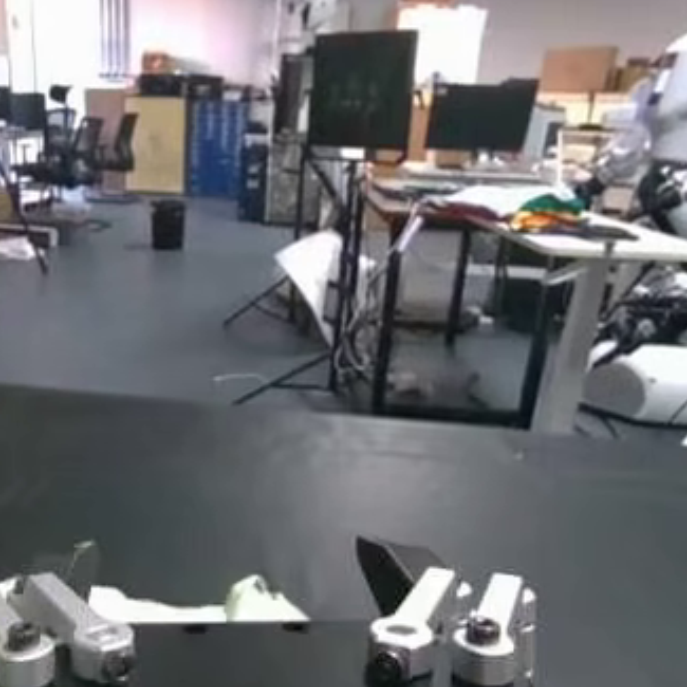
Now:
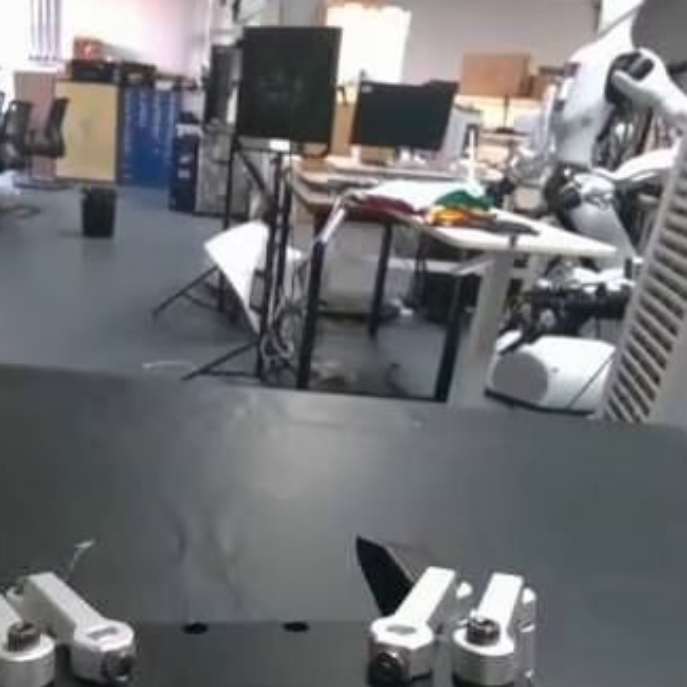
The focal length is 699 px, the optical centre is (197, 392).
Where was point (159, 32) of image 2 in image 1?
[227, 43]
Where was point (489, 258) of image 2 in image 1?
[582, 266]
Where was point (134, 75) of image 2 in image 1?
[202, 87]
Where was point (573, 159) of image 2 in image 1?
[672, 156]
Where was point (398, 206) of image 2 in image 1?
[481, 213]
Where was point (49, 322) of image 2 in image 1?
[121, 335]
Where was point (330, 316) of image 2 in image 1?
[406, 325]
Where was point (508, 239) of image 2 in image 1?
[603, 246]
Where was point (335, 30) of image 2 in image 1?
[410, 34]
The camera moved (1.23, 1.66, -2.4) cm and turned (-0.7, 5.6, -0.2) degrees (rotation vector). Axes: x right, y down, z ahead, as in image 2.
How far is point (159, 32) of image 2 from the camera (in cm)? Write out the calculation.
Same point in image 1: (227, 43)
Lens distortion: small
Corrected for the turn = (227, 43) rotated by (0.7, -5.6, 0.2) degrees = (160, 32)
Shift in x = 160 - 159 = 1 px, too small to triangulate
Depth: about 659.8 cm
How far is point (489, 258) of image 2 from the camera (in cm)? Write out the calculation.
Same point in image 1: (582, 266)
Lens distortion: small
Corrected for the turn = (582, 266) rotated by (0.7, -5.6, 0.2) degrees = (498, 264)
Shift in x = 498 - 489 = 9 px, too small to triangulate
Depth: about 149.2 cm
